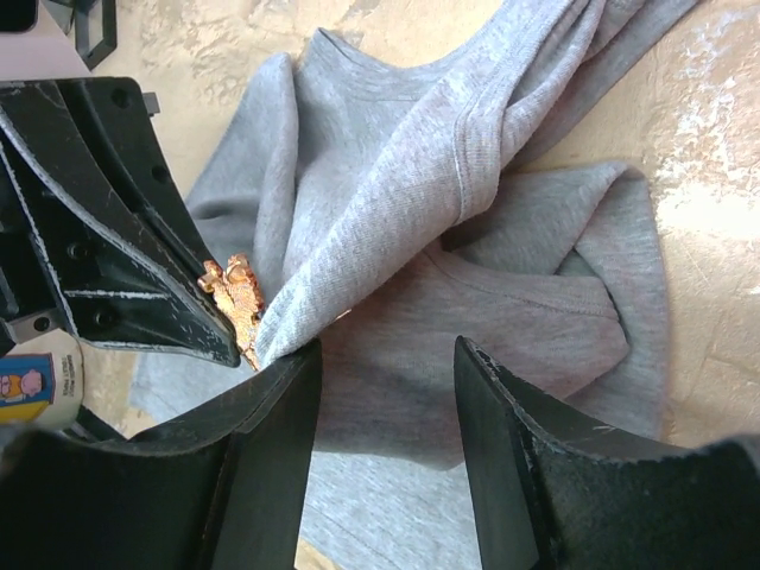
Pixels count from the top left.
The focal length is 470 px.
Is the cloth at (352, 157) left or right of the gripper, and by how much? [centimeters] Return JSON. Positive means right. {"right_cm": -1.8}
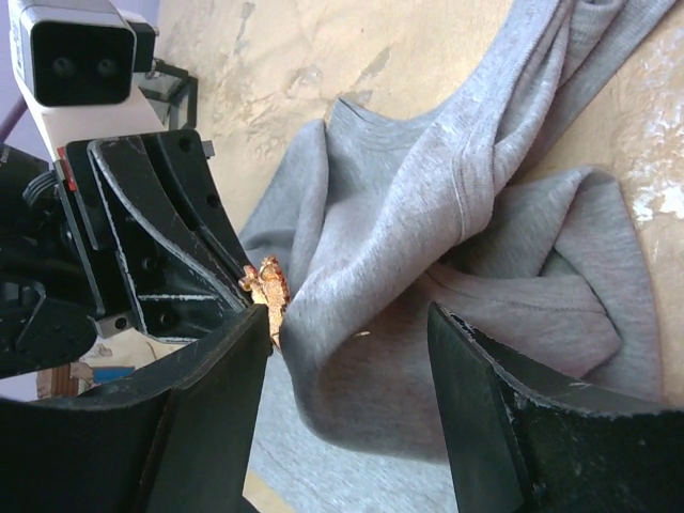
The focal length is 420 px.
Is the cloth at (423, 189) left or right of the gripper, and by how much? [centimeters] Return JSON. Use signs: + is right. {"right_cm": 3.0}
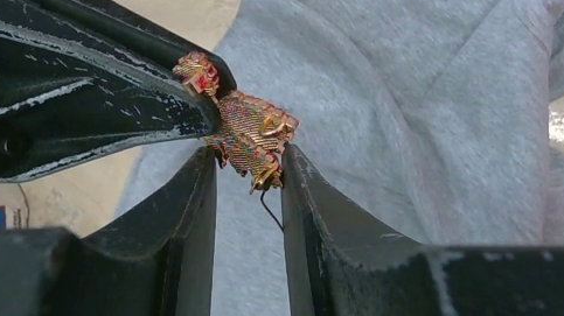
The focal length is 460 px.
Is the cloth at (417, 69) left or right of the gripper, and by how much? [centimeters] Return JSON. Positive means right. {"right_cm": 11.3}
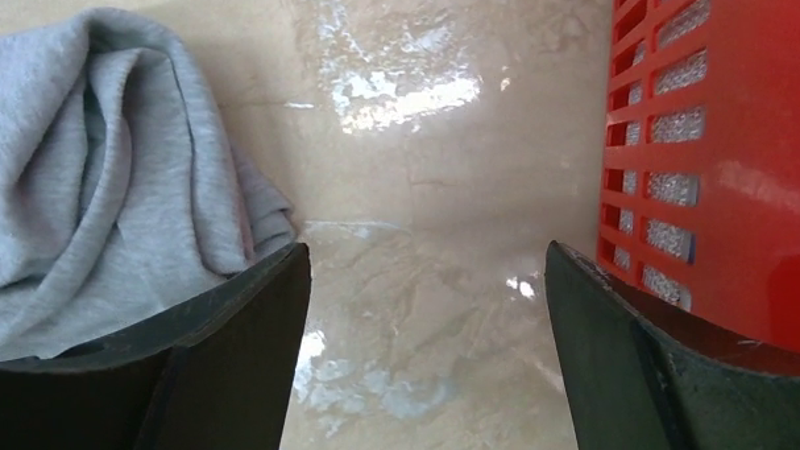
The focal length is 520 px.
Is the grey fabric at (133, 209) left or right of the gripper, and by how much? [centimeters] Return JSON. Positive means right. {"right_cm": -11.2}
